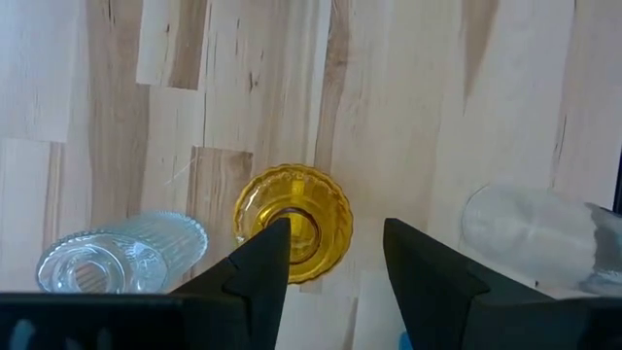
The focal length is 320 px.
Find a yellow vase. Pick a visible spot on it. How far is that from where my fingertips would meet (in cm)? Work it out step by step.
Where the fingertips would meet: at (342, 232), depth ≈ 11.0 cm
Yellow vase: at (293, 192), depth ≈ 14.3 cm
Ahead = object depth − fingertip depth = 14.3 − 11.0 = 3.3 cm
Right of the fingertips ≈ -1.9 cm
Down from the fingertips ≈ -1.2 cm
Distance = √(ahead² + right² + down²) = √(3.3² + (-1.9)² + (-1.2)²) = 4.0 cm
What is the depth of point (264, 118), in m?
0.22
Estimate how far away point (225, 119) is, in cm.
22.4
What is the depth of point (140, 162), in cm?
22.3
